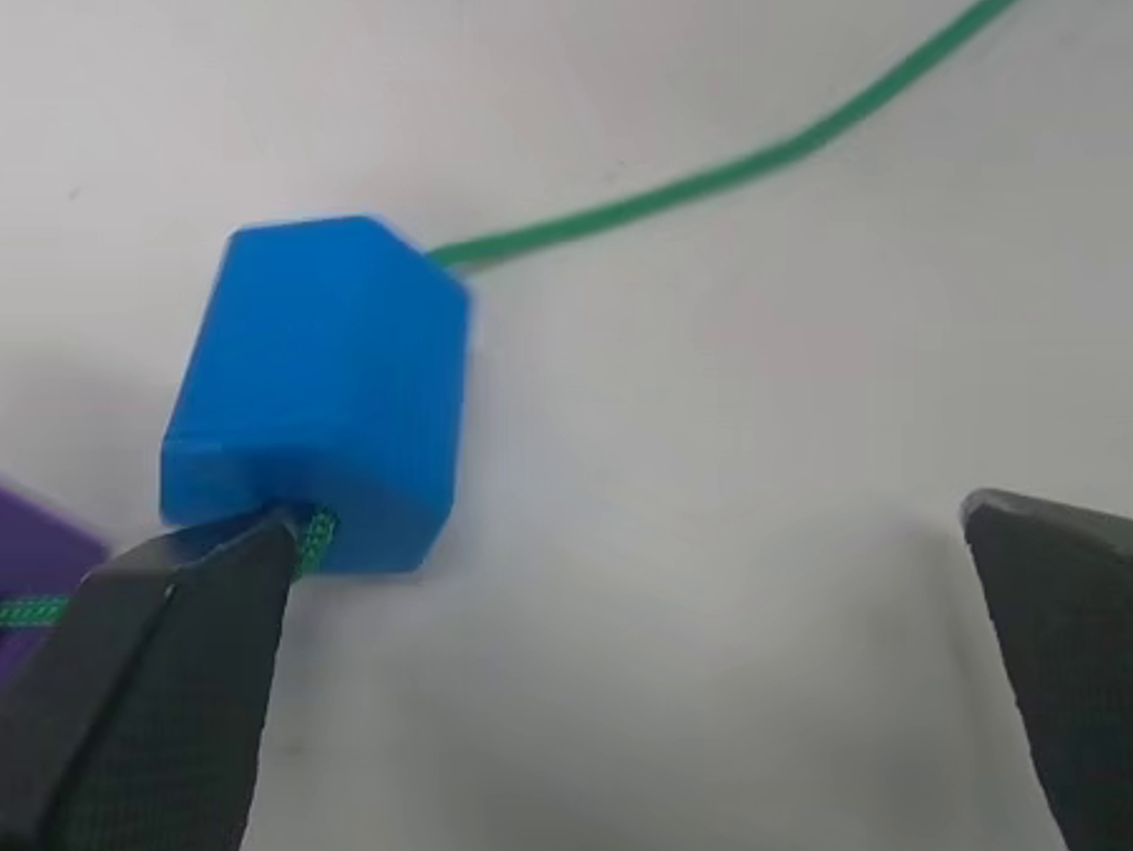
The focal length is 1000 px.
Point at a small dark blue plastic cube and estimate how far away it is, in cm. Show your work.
Position in the image: (323, 391)
Endpoints: (195, 347), (460, 427)
Size in pixels = √((460 − 195)² + (427 − 347)²) = 277 px
Physical size ≈ 3.0 cm
Depth = focal length × physical size / size in pixels = 1000 × 3.0 / 277 = 10.8 cm
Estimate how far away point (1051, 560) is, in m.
0.09
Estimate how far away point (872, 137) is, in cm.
14.5
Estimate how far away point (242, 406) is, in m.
0.10
